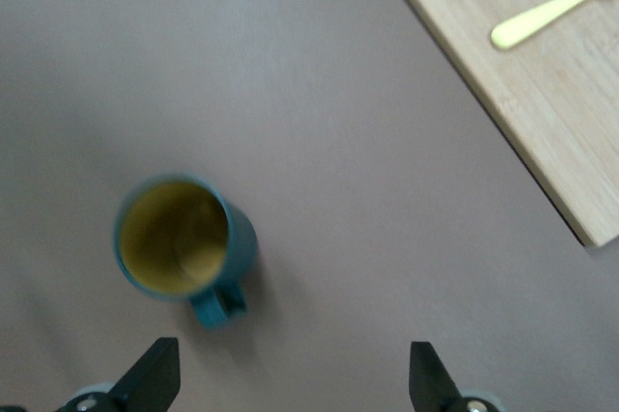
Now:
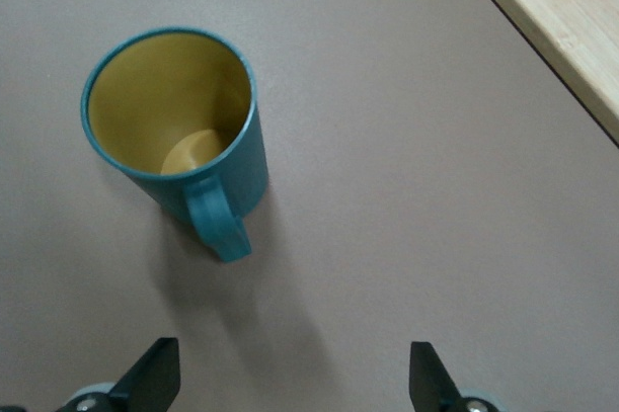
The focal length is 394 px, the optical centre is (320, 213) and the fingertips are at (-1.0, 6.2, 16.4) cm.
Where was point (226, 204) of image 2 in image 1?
[219, 307]
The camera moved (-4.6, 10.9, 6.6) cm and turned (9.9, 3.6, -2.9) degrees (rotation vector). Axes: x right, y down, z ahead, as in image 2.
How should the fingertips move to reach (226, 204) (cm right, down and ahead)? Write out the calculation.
Match in image 1: (219, 307)
Lens distortion: small
Without the rotation = (219, 307) rotated by (-9.9, -3.6, 2.9) degrees = (178, 379)
Disparity in y = 379 - 204 = 175 px
Pixels from centre = 379 - 213 = 166 px
Depth = (focal length * move down - pixels from centre * move ahead) / disparity = (394 * 10.9 - 166 * 6.6) / 175 = (4294.6 - 1095.6) / 175 = 3199 / 175 = 18.3 cm
Right of the camera = (x - centre x) * depth / focal length = (226 - 320) * 18.3 / 394 = -4.4 cm
Down from the camera = (y - centre y) * depth / focal length = (204 - 213) * 18.3 / 394 = -0.4 cm
From the fingertips = (right, down, depth) - fingertips = (-4.4, -0.4, 18.3) - (-1.0, 6.2, 16.4) = (-3.4, -6.6, 1.9) cm
Between the fingers? no
